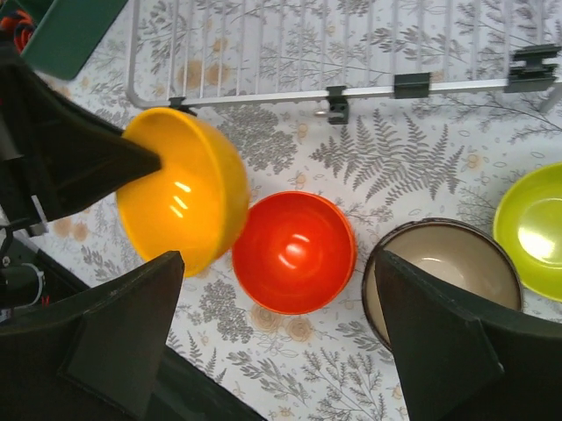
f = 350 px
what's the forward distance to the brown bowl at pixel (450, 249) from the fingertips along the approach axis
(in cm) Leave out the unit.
7.7

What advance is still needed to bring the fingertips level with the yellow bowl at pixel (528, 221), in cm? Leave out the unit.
11.4

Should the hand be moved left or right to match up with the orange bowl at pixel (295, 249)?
right

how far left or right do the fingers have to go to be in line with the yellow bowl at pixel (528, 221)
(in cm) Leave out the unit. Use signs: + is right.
22.5

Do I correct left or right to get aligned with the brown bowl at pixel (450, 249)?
right

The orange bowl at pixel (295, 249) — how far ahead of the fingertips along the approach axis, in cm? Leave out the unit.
12.6

